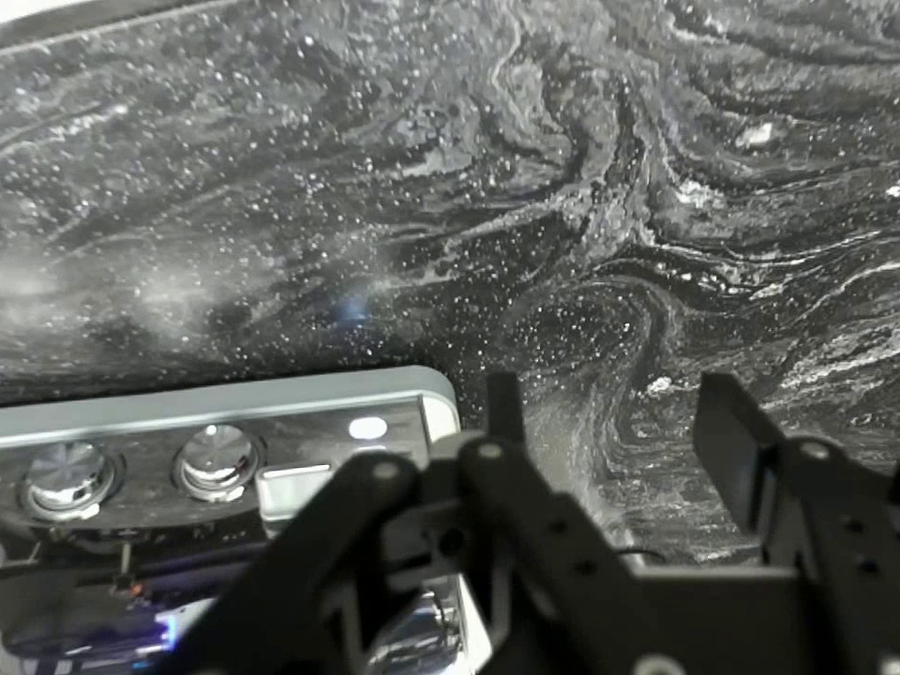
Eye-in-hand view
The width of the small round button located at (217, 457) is 3.1 cm.
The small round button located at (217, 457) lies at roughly 28.9 cm from the camera.
